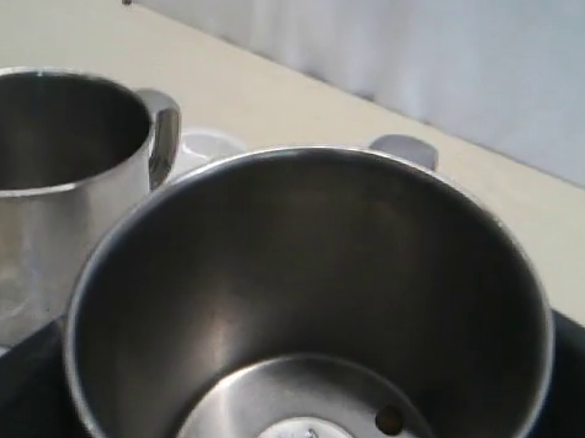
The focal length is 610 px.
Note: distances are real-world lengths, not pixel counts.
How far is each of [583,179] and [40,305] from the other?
336 mm

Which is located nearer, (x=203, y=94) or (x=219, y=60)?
(x=203, y=94)

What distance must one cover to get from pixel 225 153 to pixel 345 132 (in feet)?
0.30

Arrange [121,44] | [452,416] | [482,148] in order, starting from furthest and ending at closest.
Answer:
[121,44], [482,148], [452,416]

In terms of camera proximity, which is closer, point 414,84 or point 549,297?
point 549,297

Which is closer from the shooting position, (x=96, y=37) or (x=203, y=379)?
(x=203, y=379)

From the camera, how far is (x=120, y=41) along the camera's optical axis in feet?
1.55

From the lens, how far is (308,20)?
0.46 metres

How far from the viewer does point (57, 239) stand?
205mm

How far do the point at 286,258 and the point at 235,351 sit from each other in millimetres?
23

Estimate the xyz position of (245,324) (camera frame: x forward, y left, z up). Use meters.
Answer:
(0.132, 0.010, -0.023)

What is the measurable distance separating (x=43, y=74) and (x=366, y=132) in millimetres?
225

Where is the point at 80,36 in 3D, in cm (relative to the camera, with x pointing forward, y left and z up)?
(47.3, 16.5, 14.3)

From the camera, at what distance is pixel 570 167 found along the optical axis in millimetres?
399

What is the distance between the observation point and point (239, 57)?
48.1 cm

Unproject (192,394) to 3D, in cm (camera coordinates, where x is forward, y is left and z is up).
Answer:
(12.5, 2.0, -3.6)

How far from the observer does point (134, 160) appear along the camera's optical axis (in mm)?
212

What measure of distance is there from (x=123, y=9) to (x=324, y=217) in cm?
47.2

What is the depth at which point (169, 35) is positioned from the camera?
49.9 centimetres

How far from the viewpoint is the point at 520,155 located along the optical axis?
1.357 ft

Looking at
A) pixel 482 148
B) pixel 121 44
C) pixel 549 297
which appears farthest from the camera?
pixel 121 44

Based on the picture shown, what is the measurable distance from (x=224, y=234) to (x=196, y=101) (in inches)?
11.98

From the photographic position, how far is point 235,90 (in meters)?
0.43
